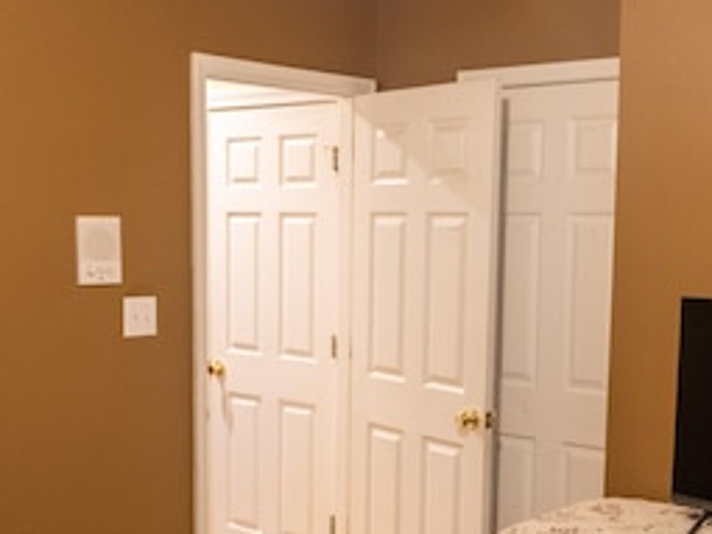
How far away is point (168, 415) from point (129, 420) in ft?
0.49

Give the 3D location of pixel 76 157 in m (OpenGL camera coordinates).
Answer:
(-0.81, 0.31, -3.29)

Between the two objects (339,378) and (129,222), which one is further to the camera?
(339,378)

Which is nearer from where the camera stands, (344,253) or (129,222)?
(129,222)

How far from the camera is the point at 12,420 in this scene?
3.14 metres

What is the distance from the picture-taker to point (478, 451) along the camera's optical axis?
367cm

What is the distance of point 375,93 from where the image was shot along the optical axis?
411cm

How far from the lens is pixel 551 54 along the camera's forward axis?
146 inches

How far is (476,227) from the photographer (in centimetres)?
366

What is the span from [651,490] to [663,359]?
0.38 meters

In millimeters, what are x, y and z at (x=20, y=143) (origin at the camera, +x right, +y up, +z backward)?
(-930, 336, -3148)

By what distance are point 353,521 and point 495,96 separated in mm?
1658

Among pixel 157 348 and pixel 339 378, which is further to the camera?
pixel 339 378

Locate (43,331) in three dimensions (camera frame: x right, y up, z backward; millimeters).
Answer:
(-898, -188, -3210)

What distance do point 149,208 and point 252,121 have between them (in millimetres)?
1166

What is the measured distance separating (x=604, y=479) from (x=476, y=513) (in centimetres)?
53

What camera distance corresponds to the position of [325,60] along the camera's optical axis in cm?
403

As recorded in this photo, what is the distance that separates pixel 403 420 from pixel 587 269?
2.81 ft

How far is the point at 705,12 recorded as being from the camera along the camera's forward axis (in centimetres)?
304

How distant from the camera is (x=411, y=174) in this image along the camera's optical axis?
3.89 metres

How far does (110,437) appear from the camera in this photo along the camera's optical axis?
11.2 feet
